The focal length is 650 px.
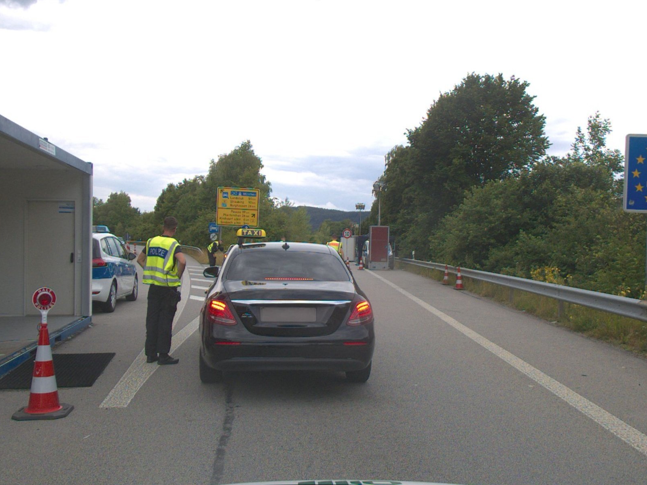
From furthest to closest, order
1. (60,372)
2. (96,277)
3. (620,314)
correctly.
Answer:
(96,277)
(620,314)
(60,372)

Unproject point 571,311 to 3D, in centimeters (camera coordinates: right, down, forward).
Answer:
(512, 136, 1354)

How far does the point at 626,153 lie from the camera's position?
43.2 ft

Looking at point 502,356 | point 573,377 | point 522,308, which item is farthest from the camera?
point 522,308

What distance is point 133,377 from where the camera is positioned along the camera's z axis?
7223 mm

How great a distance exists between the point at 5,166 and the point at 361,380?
8303mm

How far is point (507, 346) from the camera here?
9829mm

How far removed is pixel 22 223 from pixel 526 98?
36.9 meters

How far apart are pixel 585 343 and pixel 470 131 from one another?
106 ft

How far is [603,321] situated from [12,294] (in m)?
10.5

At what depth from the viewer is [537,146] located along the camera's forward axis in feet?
136

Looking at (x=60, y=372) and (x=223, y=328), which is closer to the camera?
(x=60, y=372)

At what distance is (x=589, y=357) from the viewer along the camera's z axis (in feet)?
29.9

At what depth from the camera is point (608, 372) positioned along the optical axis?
804 cm

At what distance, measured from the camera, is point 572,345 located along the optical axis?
10.2 metres

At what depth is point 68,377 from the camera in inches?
222

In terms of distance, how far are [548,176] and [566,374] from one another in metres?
17.5

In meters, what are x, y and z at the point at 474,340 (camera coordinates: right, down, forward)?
(2.39, 1.49, 10.42)

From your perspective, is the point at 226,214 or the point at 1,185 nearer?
the point at 1,185

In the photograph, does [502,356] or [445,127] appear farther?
[445,127]

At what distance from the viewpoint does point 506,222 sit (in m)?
24.6

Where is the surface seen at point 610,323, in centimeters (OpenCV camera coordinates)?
(495, 134, 1135)

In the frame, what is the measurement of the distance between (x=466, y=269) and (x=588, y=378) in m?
19.1
